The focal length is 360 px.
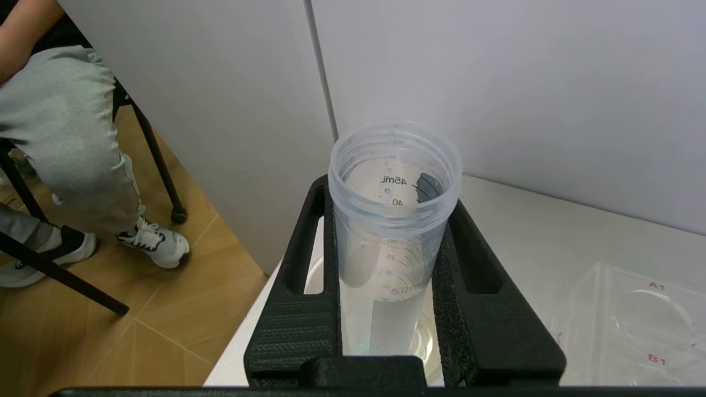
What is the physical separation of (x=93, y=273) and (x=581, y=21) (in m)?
1.618

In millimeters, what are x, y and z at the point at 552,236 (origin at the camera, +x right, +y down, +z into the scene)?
(164, 33, 286)

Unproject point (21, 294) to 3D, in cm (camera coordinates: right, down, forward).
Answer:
(-123.1, 36.9, 132.3)

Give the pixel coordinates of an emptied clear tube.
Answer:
(392,221)

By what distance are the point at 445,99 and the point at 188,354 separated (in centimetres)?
113.2

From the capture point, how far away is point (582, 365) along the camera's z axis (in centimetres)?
22.1

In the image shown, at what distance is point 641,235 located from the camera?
272 millimetres

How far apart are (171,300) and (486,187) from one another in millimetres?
1197

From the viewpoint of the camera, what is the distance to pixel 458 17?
0.224 m

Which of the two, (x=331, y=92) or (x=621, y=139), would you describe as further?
(x=331, y=92)

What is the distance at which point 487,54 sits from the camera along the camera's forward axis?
0.765 ft

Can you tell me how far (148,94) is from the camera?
0.555m

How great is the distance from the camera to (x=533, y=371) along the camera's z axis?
0.063 metres

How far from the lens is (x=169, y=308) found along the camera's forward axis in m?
1.187

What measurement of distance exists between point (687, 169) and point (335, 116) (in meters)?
0.278

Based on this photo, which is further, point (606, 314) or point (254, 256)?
point (254, 256)

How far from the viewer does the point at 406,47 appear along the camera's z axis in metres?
0.258

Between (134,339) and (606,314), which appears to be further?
(134,339)
